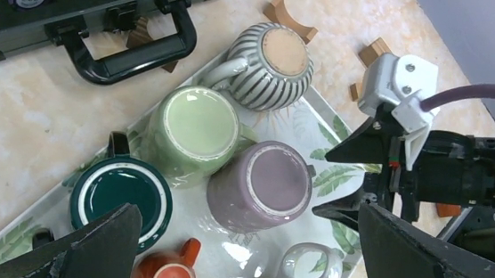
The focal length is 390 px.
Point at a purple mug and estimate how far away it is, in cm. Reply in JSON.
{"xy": [265, 183], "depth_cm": 37.0}
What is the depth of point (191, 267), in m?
0.367
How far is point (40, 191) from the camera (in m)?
0.371
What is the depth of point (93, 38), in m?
0.424
